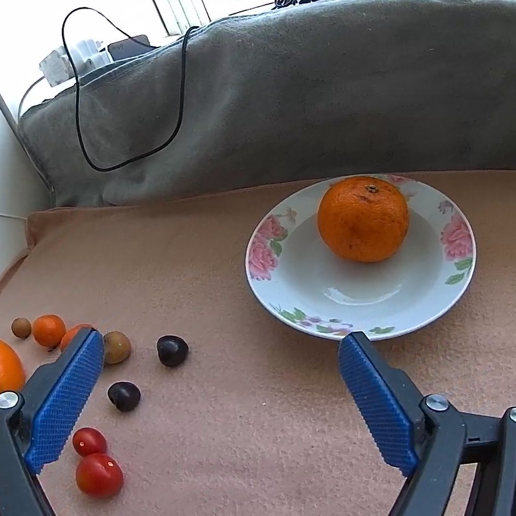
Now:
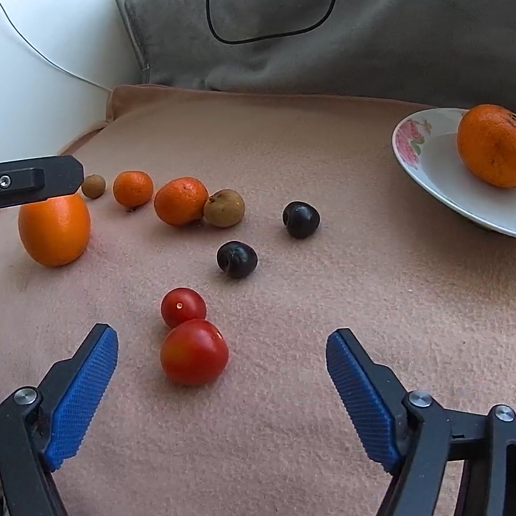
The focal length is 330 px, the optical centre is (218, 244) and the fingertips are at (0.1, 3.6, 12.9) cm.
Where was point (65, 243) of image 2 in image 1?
[3, 388]
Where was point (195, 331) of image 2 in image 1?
[95, 463]
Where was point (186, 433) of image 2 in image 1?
out of view
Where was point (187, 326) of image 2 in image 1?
[90, 458]
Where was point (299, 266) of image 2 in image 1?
[173, 394]
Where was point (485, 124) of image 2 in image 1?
[337, 210]
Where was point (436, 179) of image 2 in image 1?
[297, 279]
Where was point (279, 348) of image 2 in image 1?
[157, 466]
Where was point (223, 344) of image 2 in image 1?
[117, 469]
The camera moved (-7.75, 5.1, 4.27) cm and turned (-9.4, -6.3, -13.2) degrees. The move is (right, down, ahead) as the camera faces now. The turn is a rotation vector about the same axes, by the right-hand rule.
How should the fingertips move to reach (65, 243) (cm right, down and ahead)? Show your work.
Match in image 1: (3, 388)
Lens distortion: too large to triangulate
Estimated depth ≈ 23.7 cm
Right of the camera ≈ -11.9 cm
Down from the camera ≈ -0.1 cm
From the fingertips = (right, down, depth) − fingertips = (-11.9, -0.1, 23.7) − (0.1, 3.6, 12.9) = (-12.0, -3.7, 10.8) cm
Is that point where the fingertips would close? no
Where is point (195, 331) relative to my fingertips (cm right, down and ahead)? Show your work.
Match in image 1: (95, 463)
Lens distortion: too large to triangulate
Estimated depth ≈ 15.0 cm
Right of the camera ≈ -1.1 cm
Down from the camera ≈ 4.1 cm
From the fingertips = (right, down, depth) − fingertips = (-1.1, 4.1, 15.0) − (0.1, 3.6, 12.9) = (-1.2, 0.5, 2.1) cm
Is that point where the fingertips would close? no
